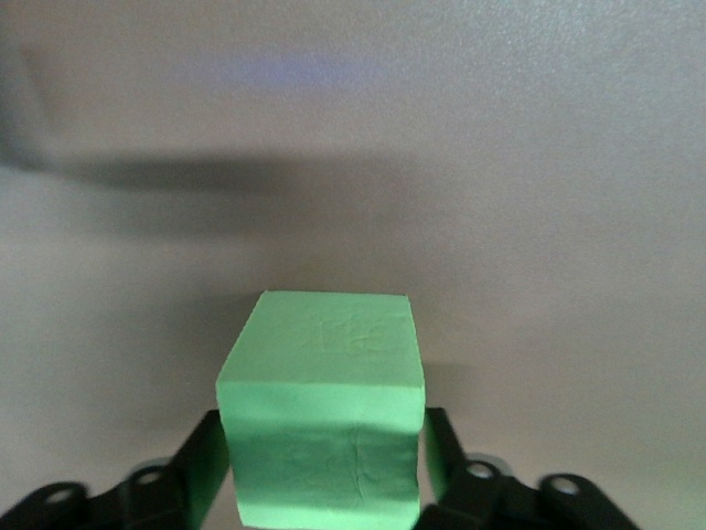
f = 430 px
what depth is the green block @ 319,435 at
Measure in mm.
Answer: Seen from the camera, the green block @ 319,435 lies at a depth of 125 mm.
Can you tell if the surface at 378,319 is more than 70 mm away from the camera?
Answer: Yes
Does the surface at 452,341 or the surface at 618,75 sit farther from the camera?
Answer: Between the surface at 452,341 and the surface at 618,75, the greater distance from the camera belongs to the surface at 452,341.
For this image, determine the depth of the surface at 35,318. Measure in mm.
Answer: The surface at 35,318 lies at roughly 189 mm from the camera.
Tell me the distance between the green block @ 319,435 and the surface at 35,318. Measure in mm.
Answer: Straight-line distance, the green block @ 319,435 to the surface at 35,318: 149 mm.
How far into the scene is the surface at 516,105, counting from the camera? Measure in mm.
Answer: The camera sees the surface at 516,105 at a depth of 138 mm.
